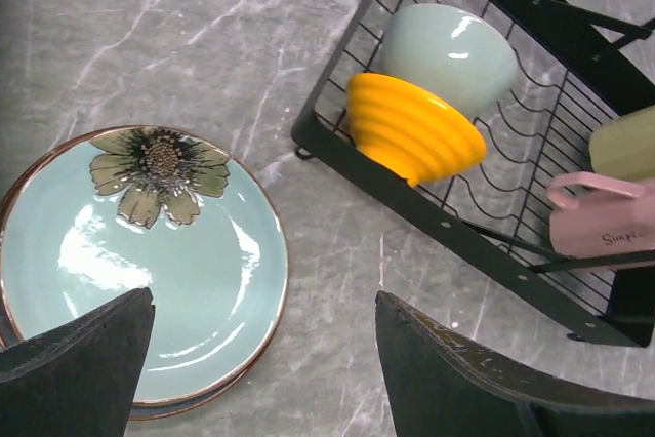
Question: When listing objects in order starting from the image's right edge, does the pink mug come after or before the gripper? Return JSON.
Answer: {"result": "before"}

Question: Starting at the middle of the photo, does the path to the teal plate at (137, 210) head away from or towards the left border? Return JSON.
Answer: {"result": "towards"}

